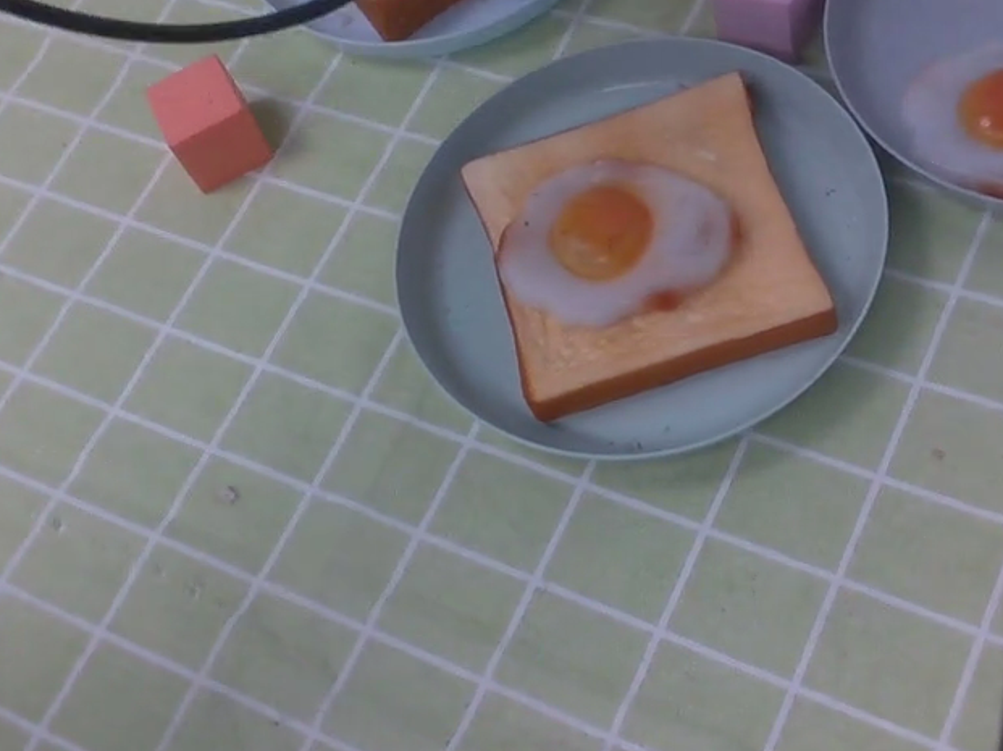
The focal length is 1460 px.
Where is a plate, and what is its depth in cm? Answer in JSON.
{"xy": [675, 419], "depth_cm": 53.2}
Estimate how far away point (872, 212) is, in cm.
53.9
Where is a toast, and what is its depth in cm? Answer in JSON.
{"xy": [761, 309], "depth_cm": 52.4}
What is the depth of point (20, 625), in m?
0.562
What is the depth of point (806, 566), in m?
0.498
